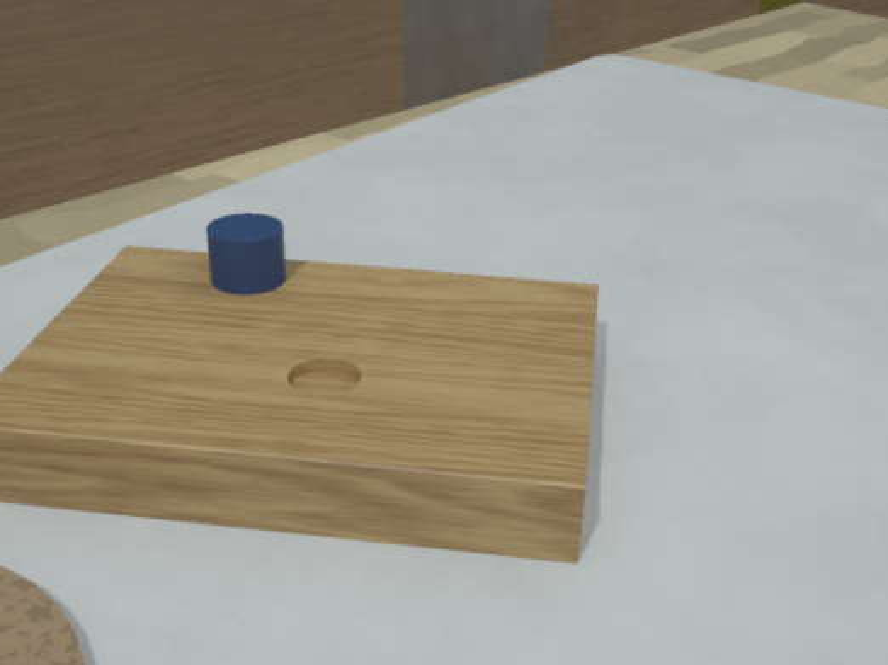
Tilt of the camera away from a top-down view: 62 degrees
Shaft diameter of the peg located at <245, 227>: 21 millimeters
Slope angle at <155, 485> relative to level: 90 degrees
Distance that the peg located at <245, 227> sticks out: 16 millimeters
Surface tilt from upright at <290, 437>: 90 degrees
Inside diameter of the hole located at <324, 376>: 18 millimeters
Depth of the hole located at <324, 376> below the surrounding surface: 3 millimeters
